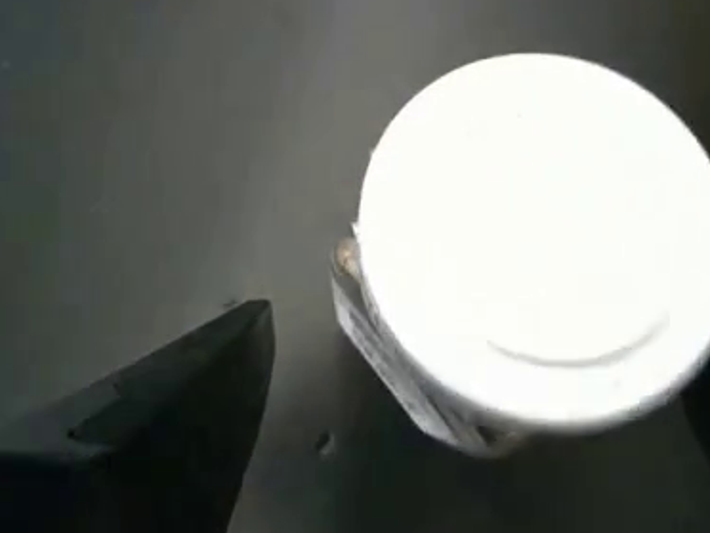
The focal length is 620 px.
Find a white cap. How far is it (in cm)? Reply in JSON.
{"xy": [544, 226], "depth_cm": 7.8}
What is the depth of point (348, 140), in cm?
19.1
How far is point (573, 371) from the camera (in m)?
0.073
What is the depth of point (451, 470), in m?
0.166
